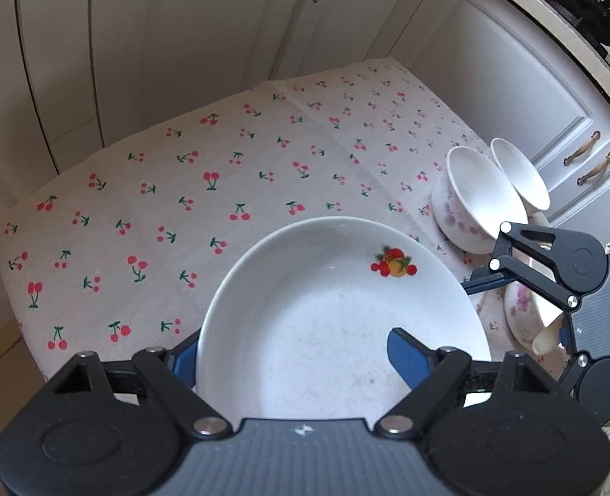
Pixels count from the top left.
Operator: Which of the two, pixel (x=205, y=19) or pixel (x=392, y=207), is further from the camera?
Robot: pixel (x=205, y=19)
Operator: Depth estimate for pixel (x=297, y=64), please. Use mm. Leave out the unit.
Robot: 620
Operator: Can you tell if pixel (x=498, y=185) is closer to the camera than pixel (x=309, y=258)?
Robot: nope
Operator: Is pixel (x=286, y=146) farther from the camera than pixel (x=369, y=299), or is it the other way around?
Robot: pixel (x=286, y=146)
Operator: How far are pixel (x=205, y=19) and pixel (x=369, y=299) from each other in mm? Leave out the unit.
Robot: 444
